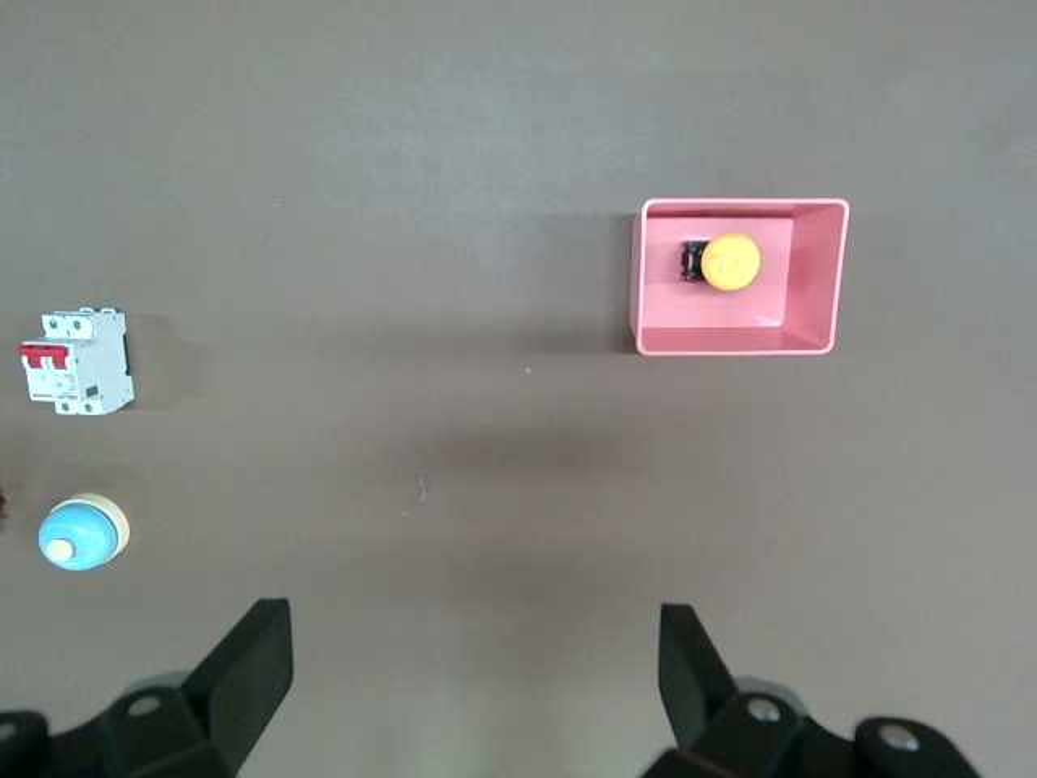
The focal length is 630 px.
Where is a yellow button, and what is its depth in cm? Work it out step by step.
Position in the image: (733, 255)
Endpoints: (702, 262), (759, 262)
Apparent size = 759 - 702 = 57 px
True size ~ 3.9 cm
Distance = focal length * true size / apparent size = 630 * 3.9 / 57 = 43.1 cm
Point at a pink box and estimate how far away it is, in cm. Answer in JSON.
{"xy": [783, 315], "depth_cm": 51.8}
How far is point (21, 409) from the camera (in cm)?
52.6
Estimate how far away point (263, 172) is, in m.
0.483
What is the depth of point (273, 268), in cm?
50.2
